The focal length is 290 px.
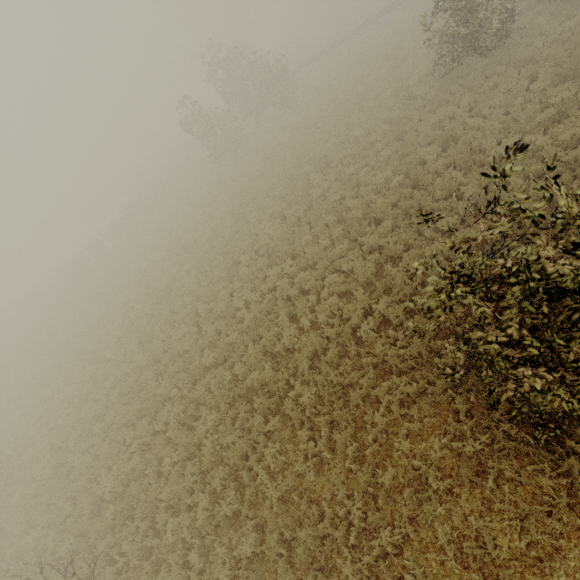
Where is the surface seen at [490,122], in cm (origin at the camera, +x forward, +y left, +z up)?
(1060, -734, 611)

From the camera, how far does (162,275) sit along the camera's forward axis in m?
18.6

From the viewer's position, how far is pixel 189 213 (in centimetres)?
2316

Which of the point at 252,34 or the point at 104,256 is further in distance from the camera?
the point at 252,34

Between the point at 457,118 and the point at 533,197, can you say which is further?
the point at 457,118

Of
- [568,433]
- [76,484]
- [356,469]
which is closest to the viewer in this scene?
[568,433]

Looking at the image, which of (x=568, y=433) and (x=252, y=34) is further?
(x=252, y=34)

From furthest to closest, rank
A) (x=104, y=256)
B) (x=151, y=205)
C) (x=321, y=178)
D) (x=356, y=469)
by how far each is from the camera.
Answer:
1. (x=151, y=205)
2. (x=104, y=256)
3. (x=321, y=178)
4. (x=356, y=469)

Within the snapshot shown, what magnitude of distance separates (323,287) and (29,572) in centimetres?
1370

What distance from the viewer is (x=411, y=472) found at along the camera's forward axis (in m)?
5.67

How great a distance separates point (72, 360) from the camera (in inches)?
655

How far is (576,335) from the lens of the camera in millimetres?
3139

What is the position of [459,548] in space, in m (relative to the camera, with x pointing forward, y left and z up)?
(4.98, -2.90, -4.45)

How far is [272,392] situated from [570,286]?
7.43 m

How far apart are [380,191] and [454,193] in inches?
130

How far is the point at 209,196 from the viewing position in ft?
73.9

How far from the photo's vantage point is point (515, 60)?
1183 cm

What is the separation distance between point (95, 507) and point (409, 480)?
10128mm

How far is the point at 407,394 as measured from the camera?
6.90m

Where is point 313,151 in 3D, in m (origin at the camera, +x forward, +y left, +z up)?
(17.58, -1.40, 8.38)
